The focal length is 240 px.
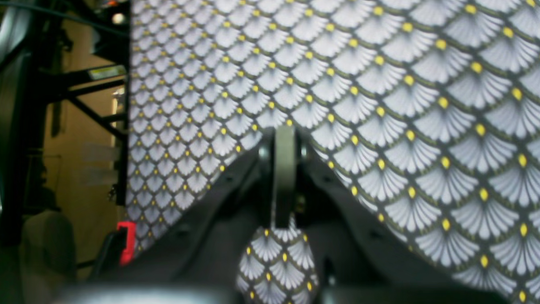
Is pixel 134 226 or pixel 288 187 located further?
pixel 134 226

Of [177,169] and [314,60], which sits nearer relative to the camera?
[314,60]

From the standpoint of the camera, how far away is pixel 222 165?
0.260 m

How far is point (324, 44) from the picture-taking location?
0.696 ft

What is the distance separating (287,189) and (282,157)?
0.013 m

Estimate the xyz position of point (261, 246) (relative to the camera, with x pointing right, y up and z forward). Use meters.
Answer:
(-0.008, -0.089, 0.227)

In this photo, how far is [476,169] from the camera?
0.484 feet

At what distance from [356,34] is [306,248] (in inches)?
7.17

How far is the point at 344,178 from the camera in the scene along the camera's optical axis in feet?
0.629

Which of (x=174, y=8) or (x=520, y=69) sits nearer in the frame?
(x=520, y=69)

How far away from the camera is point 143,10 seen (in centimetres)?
38.1

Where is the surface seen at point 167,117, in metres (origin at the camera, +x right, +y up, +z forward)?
(-0.133, 0.044, 0.320)

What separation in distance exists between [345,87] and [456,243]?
0.446ft

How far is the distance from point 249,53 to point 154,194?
21.1 centimetres

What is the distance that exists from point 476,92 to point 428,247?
10.6cm

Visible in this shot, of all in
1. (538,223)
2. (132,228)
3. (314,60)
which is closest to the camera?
(538,223)

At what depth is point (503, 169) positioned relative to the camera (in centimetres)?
14.0

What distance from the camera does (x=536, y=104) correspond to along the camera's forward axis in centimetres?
13.5

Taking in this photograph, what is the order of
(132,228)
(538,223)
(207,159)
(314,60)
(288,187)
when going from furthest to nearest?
1. (132,228)
2. (207,159)
3. (314,60)
4. (538,223)
5. (288,187)

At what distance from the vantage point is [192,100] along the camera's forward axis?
0.973 feet

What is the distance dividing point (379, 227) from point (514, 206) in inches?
5.38

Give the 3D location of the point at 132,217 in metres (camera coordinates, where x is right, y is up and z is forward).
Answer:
(-0.189, -0.090, 0.338)

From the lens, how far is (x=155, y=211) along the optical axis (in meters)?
0.313
